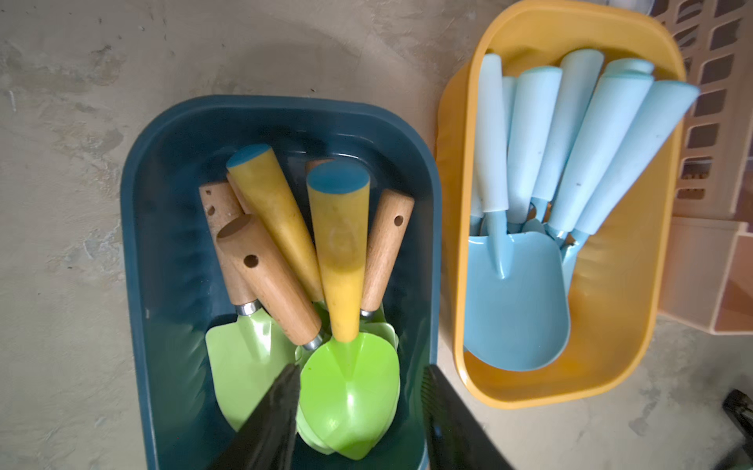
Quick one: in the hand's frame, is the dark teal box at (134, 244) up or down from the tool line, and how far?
2.6 centimetres up
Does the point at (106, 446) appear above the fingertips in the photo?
no
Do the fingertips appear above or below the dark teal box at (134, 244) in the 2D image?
below
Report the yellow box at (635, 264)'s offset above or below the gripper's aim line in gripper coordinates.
2.6 centimetres down
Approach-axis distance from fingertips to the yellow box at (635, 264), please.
10.5 centimetres
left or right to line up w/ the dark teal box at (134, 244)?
left
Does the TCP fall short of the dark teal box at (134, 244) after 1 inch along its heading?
yes
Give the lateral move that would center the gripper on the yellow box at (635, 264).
20.7 centimetres to the right
